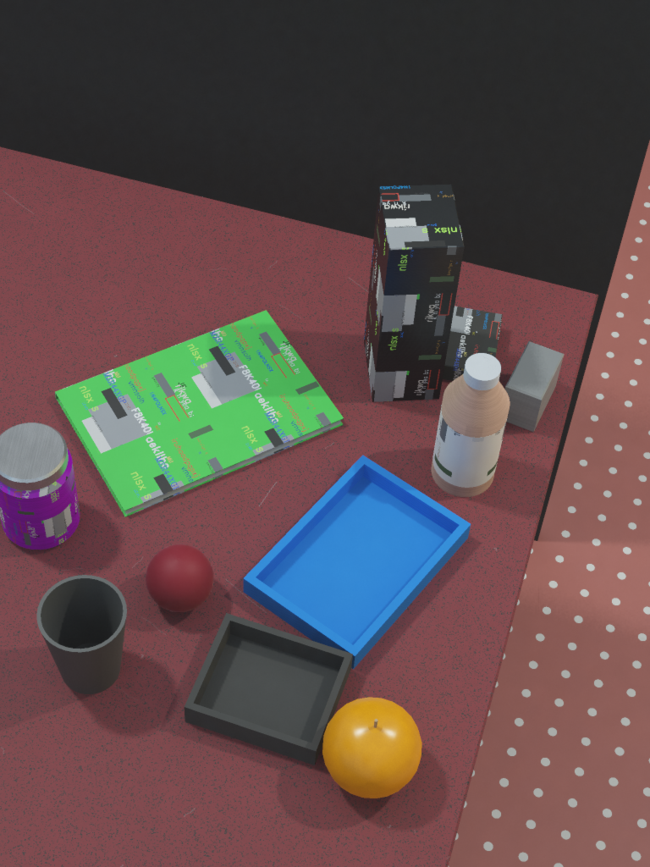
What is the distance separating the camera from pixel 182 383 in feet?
4.64

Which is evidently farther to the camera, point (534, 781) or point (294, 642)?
point (534, 781)

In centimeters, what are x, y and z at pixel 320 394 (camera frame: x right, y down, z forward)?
(-0.4, -3.7, 141.5)

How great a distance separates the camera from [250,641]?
4.132ft

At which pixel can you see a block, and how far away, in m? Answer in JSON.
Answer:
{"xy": [532, 384], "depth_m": 1.381}

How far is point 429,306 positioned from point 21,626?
1.452ft

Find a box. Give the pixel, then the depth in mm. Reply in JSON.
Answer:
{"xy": [470, 339], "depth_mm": 1450}

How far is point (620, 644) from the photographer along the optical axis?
2.07 m

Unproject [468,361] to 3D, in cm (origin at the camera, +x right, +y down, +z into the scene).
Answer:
(12.0, -6.0, 126.6)

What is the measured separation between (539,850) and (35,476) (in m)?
0.95

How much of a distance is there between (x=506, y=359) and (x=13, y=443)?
0.49 meters

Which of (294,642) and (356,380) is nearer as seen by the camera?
(294,642)

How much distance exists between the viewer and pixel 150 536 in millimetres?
1322

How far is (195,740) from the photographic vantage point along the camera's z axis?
3.957 ft

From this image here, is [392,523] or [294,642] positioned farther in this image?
[392,523]

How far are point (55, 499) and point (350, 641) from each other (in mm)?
272

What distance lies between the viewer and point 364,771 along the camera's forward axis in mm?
1135

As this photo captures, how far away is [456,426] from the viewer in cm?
129.0

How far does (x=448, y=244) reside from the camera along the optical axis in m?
1.27
